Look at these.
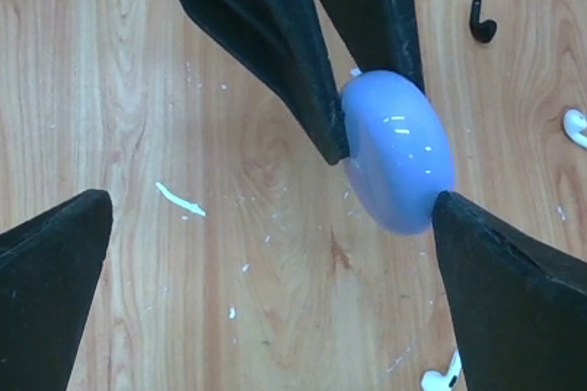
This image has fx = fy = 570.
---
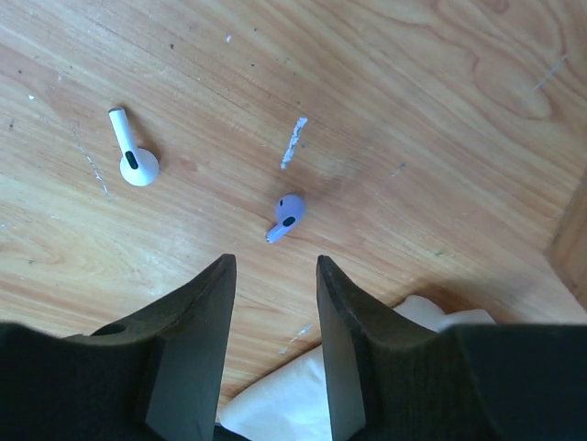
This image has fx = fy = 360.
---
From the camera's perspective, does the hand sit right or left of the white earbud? right
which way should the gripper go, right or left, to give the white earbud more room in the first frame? left
